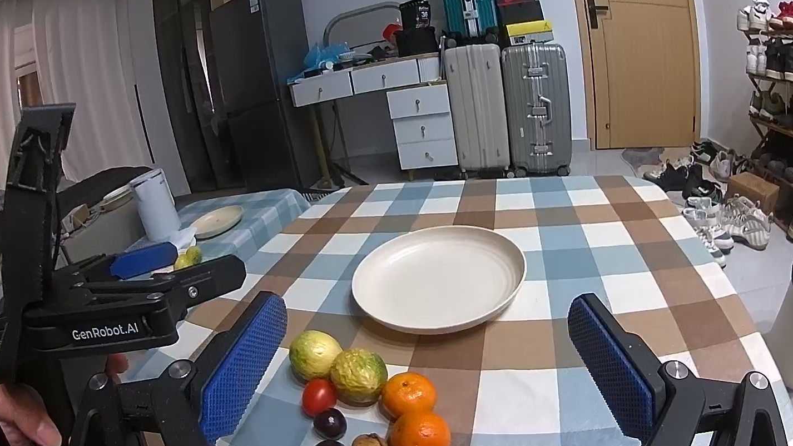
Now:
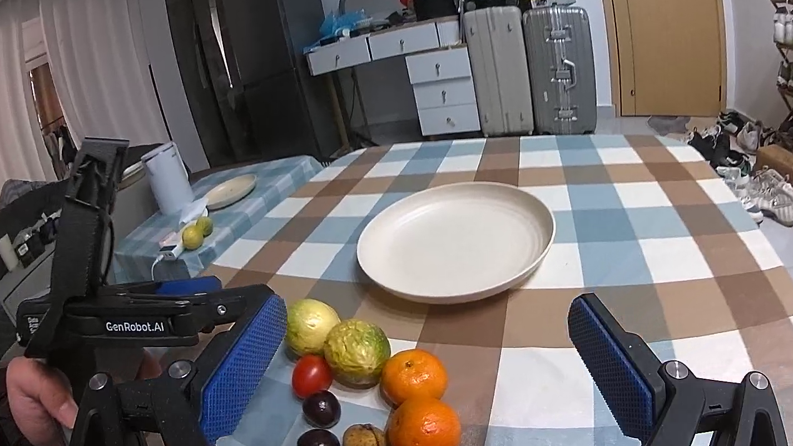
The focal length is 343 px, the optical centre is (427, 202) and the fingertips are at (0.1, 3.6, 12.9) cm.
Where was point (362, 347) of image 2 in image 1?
[366, 370]
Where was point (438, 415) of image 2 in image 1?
[432, 422]
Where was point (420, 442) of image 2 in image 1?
[419, 444]
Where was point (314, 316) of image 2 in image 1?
[320, 345]
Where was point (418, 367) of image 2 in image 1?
[413, 386]
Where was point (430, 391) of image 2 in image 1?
[424, 405]
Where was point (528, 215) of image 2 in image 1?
[503, 256]
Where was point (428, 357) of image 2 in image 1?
[420, 378]
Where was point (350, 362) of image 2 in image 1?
[355, 383]
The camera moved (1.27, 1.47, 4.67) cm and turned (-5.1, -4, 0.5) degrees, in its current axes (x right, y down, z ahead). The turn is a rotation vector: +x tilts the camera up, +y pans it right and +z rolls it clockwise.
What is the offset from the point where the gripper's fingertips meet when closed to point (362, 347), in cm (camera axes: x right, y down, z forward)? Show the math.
Match in image 1: (366, 370)
Lens distortion: too large to triangulate
Depth by eye: about 20.4 cm
Right of the camera: about -4.2 cm
Down from the camera: about 9.3 cm
From the fingertips = (right, down, depth) - fingertips = (-4.2, 9.3, 20.4) - (0.1, 3.6, 12.9) = (-4.3, 5.7, 7.5) cm
If I closed now, would that point be between the fingertips? no
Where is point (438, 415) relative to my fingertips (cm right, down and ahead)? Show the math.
Match in image 1: (432, 422)
Lens distortion: too large to triangulate
Depth by eye: about 15.7 cm
Right of the camera: about 0.6 cm
Down from the camera: about 11.4 cm
From the fingertips = (right, down, depth) - fingertips = (0.6, 11.4, 15.7) - (0.1, 3.6, 12.9) = (0.5, 7.8, 2.8) cm
If I closed now, would that point be between the fingertips? no
